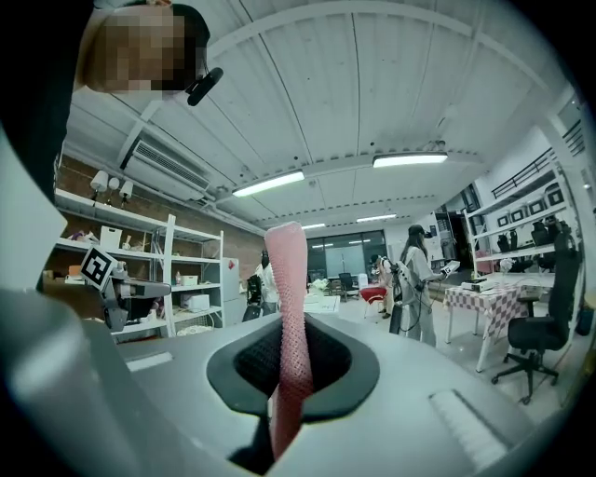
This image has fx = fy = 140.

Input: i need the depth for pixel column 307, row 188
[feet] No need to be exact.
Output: Approximately 10 feet.
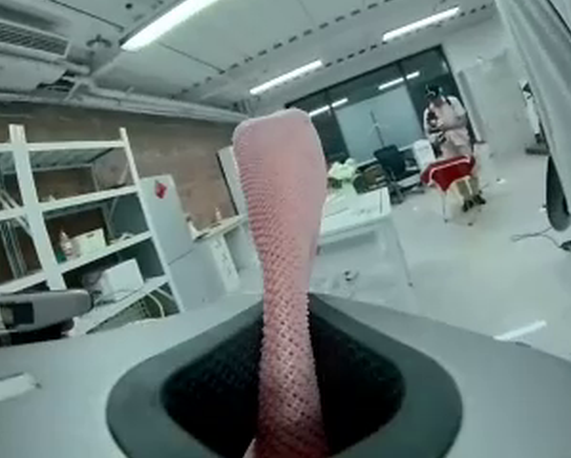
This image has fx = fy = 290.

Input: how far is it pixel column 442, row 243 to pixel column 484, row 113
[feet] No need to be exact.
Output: Close to 10 feet.
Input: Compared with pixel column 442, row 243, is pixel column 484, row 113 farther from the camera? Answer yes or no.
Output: yes
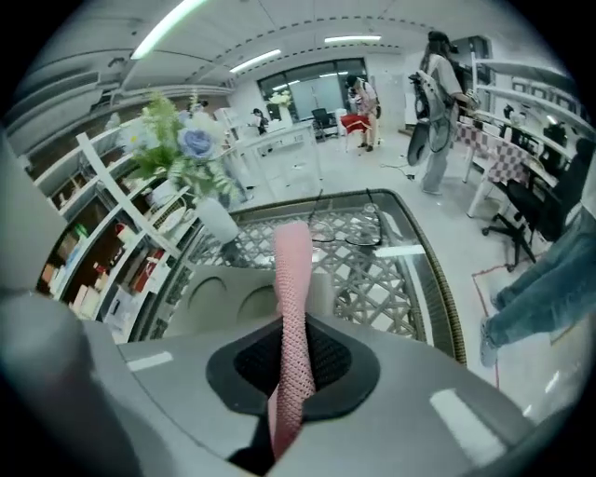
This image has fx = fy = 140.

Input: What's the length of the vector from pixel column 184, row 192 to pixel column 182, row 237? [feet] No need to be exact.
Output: Straight line: 2 feet.
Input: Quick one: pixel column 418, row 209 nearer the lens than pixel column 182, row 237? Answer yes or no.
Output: yes
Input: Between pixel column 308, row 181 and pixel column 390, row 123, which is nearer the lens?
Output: Closer: pixel column 308, row 181
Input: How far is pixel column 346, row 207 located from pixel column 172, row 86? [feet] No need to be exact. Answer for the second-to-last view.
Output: I'd say 11 feet.
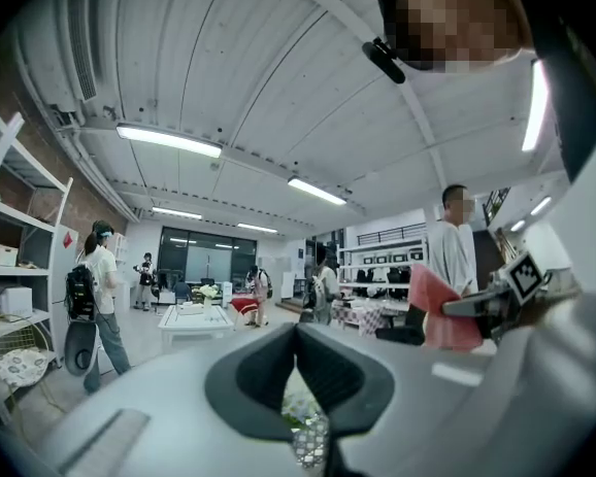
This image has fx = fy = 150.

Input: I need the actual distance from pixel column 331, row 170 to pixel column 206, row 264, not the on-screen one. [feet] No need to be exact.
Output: I get 14 feet.
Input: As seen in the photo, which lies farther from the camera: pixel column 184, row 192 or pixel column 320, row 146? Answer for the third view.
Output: pixel column 320, row 146
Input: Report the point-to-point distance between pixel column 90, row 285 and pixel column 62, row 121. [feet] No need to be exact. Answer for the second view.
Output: Best guess: 6 feet.
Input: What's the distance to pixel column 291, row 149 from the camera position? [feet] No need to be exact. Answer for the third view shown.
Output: It's roughly 4 feet from the lens.
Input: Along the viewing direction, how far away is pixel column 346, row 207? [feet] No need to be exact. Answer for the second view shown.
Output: Somewhere near 6 feet.
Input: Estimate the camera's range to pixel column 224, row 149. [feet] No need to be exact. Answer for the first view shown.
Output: About 5 feet from the camera.
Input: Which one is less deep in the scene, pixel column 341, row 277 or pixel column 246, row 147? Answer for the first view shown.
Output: It's pixel column 246, row 147.
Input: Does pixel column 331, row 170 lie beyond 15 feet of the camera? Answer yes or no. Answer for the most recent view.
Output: no
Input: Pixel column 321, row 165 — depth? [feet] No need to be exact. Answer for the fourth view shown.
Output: Somewhere near 8 feet.
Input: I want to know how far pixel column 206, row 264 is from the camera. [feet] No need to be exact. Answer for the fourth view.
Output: Close to 14 feet.
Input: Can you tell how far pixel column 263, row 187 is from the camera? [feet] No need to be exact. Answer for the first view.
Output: It's about 7 feet away.
